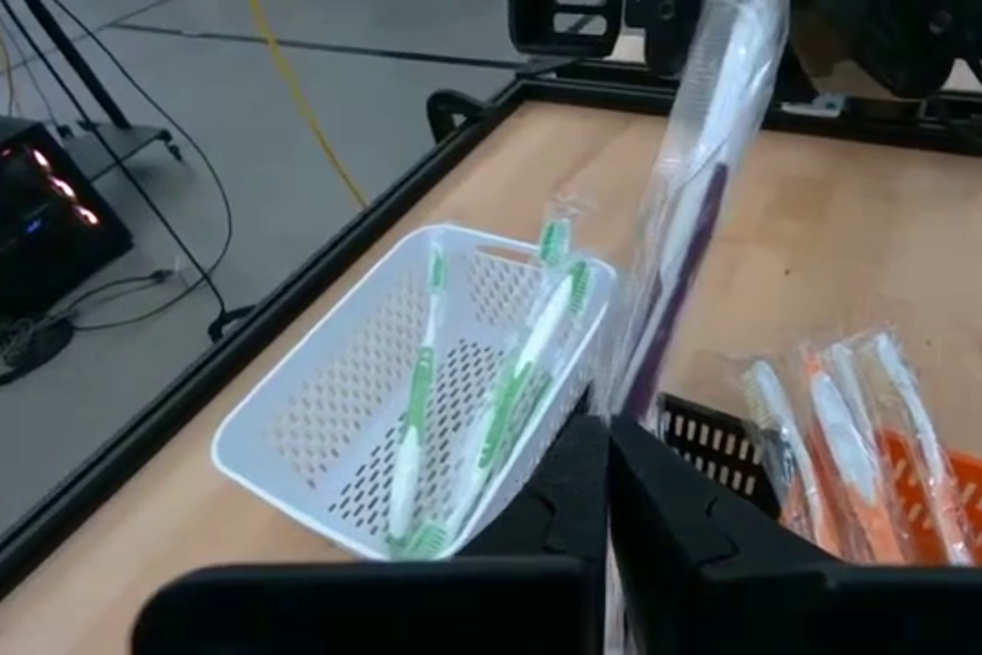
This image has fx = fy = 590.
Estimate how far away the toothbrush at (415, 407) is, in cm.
34.4
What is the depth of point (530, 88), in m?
0.65
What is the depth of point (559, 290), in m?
0.31
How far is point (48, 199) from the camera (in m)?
1.93
